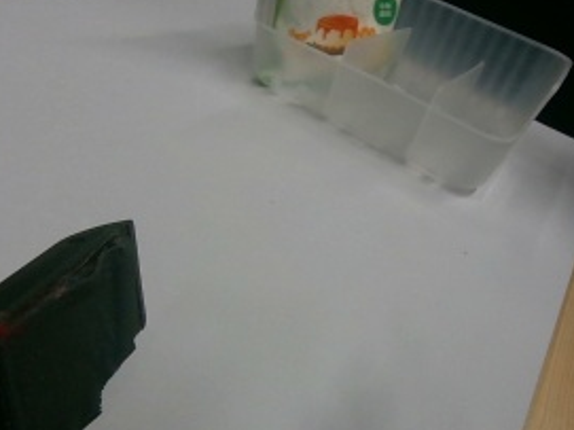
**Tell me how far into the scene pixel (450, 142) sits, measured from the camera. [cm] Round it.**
31 cm.

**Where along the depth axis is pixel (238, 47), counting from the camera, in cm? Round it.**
45 cm.

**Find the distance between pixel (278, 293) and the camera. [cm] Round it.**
22 cm.

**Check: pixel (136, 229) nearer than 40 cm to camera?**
Yes.

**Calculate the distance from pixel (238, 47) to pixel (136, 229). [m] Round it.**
0.28 m.

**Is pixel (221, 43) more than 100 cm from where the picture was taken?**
No.

